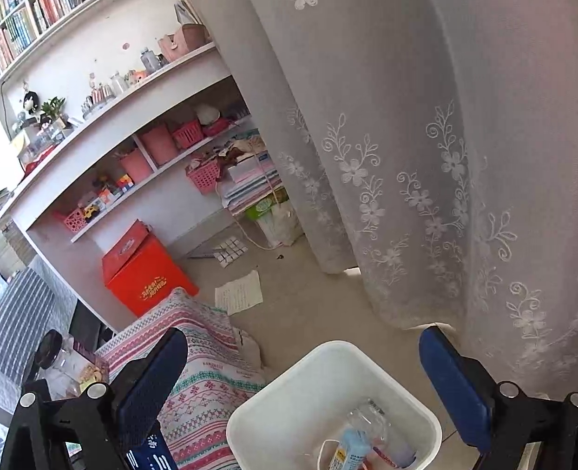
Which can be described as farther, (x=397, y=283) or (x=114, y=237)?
(x=114, y=237)

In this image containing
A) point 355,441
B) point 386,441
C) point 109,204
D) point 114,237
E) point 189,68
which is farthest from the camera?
point 114,237

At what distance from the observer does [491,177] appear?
0.543ft

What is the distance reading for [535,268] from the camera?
15.6 cm

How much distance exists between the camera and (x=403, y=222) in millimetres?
406

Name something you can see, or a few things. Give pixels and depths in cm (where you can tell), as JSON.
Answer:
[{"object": "red box", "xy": [147, 273], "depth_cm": 93.1}, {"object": "light blue carton", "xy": [349, 454], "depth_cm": 33.7}, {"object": "blue box", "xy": [154, 459]}, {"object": "white trash bin", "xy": [259, 417], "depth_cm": 35.5}, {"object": "lace curtain", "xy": [491, 180]}]

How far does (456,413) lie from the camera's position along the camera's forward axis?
6.6cm

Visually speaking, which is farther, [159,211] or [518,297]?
[159,211]

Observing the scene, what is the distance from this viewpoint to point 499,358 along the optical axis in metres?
0.235

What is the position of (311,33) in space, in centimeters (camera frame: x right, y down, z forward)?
(2.2, -23.6, 27.5)

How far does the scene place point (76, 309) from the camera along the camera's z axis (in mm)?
1002

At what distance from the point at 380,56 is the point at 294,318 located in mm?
689

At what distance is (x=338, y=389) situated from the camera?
410 millimetres

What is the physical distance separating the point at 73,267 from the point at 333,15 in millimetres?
1138

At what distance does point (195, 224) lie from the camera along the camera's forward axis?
1333mm

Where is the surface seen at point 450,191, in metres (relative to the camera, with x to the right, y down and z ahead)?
(0.211, -0.060, 0.330)

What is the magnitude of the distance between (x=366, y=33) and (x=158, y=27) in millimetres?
1124

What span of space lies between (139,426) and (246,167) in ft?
2.959
